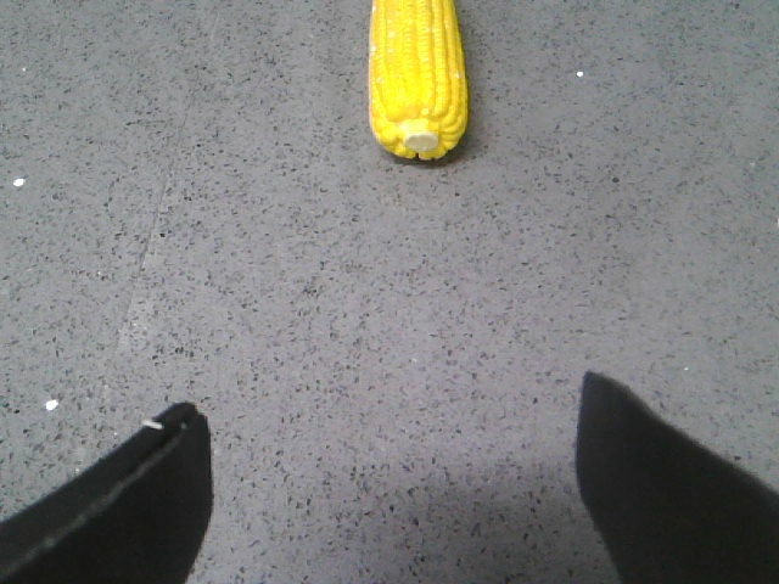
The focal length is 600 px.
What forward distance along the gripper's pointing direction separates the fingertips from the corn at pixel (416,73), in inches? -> 8.5in.
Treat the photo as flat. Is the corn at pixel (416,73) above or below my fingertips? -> Above.
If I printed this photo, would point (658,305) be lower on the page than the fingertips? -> No.
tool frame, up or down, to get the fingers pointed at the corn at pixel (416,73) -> Up.
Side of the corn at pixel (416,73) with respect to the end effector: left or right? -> Right.
